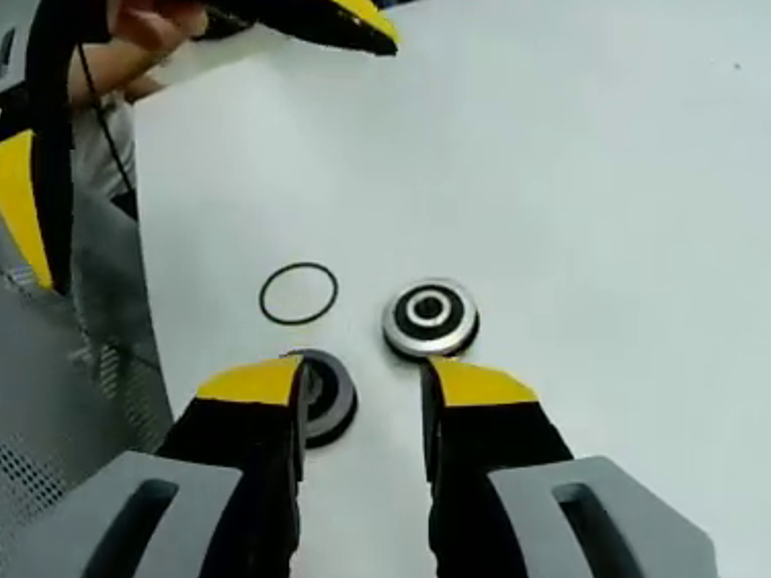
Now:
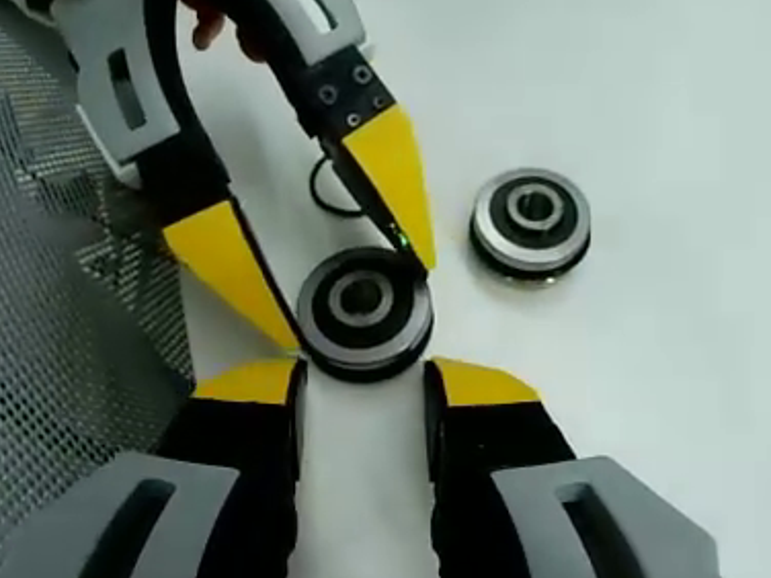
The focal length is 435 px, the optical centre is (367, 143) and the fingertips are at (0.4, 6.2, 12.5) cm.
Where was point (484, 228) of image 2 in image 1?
[392, 331]
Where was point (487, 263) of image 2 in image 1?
[397, 355]
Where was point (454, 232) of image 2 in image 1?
[373, 331]
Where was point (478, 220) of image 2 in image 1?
[387, 324]
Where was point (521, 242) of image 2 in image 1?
[422, 337]
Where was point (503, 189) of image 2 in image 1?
[406, 296]
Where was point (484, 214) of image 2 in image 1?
[391, 319]
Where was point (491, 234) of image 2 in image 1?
[397, 335]
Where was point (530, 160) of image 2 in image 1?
[435, 267]
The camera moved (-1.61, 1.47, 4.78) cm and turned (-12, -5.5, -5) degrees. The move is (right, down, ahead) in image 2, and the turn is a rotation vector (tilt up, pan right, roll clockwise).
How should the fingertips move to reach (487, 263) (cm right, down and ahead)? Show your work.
Match in image 1: (397, 355)
Lens distortion: too large to triangulate
Depth by eye: about 13.9 cm
Right of the camera: about 4.0 cm
Down from the camera: about 4.1 cm
Offset = (right, down, depth) - fingertips = (4.0, 4.1, 13.9) - (0.4, 6.2, 12.5) = (3.6, -2.1, 1.4) cm
Between the fingers? no
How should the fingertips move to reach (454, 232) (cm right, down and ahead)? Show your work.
Match in image 1: (373, 331)
Lens distortion: too large to triangulate
Depth by eye: about 15.8 cm
Right of the camera: about 3.2 cm
Down from the camera: about 3.4 cm
Offset = (right, down, depth) - fingertips = (3.2, 3.4, 15.8) - (0.4, 6.2, 12.5) = (2.8, -2.8, 3.3) cm
Between the fingers? no
